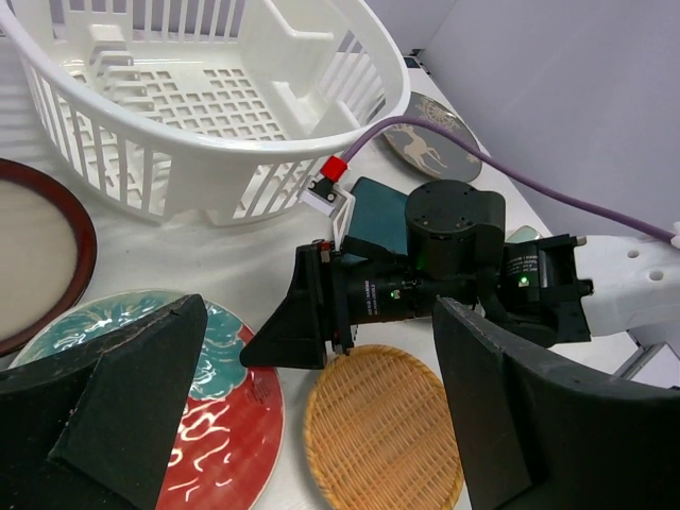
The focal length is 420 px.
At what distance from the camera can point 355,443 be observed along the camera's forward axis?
39.8 centimetres

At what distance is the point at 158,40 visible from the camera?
53.9cm

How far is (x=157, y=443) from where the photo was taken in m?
0.11

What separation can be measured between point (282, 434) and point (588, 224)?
670 mm

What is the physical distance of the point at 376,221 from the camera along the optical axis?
555 millimetres

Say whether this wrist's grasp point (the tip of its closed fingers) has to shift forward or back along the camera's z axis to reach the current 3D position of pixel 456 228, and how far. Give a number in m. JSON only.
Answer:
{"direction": "forward", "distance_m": 0.134}

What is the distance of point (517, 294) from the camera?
0.32m

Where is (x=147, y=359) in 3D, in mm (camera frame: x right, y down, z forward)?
(-47, 25, 105)

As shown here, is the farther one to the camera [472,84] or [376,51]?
[472,84]

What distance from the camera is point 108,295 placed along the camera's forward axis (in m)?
0.38

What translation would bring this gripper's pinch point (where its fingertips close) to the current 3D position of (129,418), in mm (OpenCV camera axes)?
(-42, 20, -53)

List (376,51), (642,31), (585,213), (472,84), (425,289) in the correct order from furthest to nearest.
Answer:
(472,84) > (585,213) > (642,31) > (376,51) > (425,289)

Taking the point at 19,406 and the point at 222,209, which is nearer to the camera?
the point at 19,406

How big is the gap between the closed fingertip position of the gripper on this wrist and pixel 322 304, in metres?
0.19

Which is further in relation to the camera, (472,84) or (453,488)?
(472,84)

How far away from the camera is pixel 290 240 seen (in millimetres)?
504

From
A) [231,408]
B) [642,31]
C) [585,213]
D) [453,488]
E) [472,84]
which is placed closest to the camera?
[231,408]

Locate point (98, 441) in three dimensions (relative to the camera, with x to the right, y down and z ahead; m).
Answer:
(-0.047, 0.037, 0.084)

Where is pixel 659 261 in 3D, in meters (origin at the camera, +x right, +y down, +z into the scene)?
(0.222, 0.002, 0.280)

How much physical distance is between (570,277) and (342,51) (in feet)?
1.48

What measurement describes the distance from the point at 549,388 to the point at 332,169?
299mm

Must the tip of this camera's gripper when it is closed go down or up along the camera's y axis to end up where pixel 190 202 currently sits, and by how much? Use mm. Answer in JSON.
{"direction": "up", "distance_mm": 72}

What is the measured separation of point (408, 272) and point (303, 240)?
19.8 cm

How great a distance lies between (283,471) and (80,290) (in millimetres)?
241

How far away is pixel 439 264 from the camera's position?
0.31 meters

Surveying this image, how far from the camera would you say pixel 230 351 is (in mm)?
390

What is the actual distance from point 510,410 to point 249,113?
0.57 m
